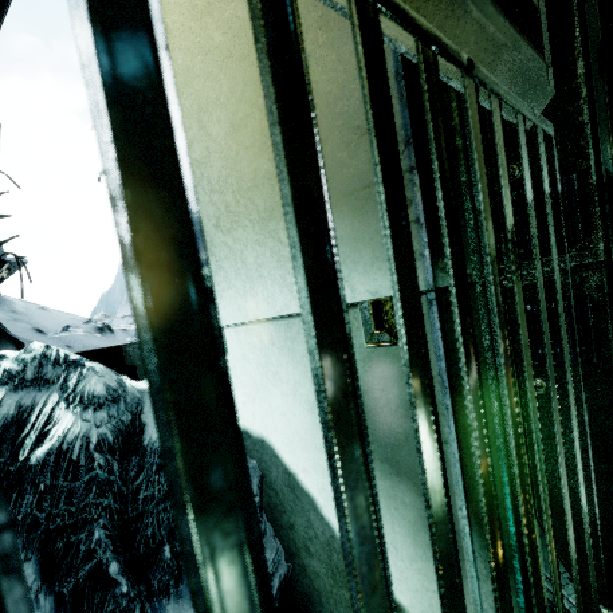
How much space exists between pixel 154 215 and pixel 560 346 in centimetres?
121

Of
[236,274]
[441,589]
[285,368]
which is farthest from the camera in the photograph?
[236,274]

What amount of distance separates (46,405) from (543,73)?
72.8 inches

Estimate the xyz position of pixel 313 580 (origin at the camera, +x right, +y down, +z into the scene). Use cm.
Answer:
(3, 133, 196)

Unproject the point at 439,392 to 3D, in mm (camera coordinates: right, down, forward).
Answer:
(453, 296, 1436)

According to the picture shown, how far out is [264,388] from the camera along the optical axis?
6.71 feet

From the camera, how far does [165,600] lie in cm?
172

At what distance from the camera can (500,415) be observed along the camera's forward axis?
1.30 m

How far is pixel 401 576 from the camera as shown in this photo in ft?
5.28

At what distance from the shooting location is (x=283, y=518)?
6.75ft

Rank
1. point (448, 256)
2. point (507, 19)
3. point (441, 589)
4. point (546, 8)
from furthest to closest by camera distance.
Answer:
point (546, 8)
point (507, 19)
point (448, 256)
point (441, 589)

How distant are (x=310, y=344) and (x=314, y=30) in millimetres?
1617

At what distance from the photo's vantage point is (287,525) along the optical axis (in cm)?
204

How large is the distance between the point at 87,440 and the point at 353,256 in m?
1.18

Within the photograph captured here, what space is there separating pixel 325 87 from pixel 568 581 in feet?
5.95

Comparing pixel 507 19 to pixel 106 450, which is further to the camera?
pixel 106 450

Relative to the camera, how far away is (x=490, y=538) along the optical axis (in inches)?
24.1

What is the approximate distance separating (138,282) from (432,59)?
1.88 ft

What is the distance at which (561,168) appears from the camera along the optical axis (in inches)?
45.5

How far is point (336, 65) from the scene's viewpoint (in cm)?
160

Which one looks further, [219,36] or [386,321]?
[219,36]

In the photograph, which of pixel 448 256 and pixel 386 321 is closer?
pixel 448 256

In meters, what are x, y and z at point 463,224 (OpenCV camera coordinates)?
(0.48, -0.24, 1.34)
